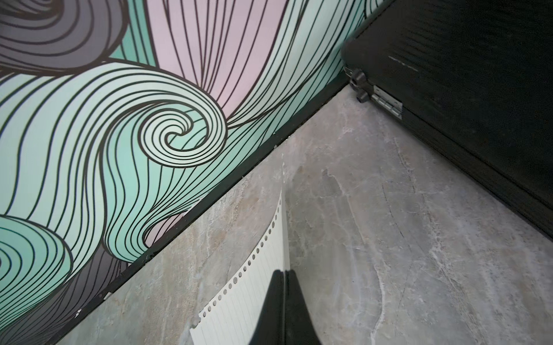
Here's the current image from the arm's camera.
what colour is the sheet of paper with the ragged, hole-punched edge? white
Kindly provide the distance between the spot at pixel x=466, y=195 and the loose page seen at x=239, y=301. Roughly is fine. 9 in
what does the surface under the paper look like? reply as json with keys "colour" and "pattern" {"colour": "grey", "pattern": "marble-like veins"}
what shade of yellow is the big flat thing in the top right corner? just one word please black
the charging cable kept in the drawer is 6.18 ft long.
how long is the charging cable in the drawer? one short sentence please the charging cable is 6.18 ft long.
